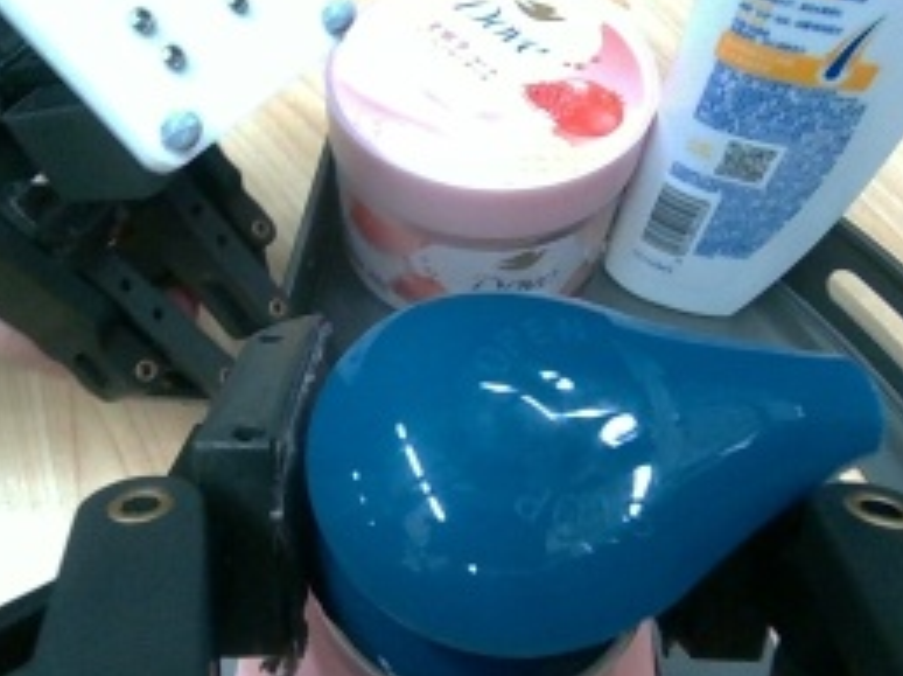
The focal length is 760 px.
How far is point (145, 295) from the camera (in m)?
0.183
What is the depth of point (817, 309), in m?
0.251
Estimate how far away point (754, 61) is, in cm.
17.6
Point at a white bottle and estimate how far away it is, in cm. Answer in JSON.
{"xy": [838, 5], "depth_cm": 15.9}
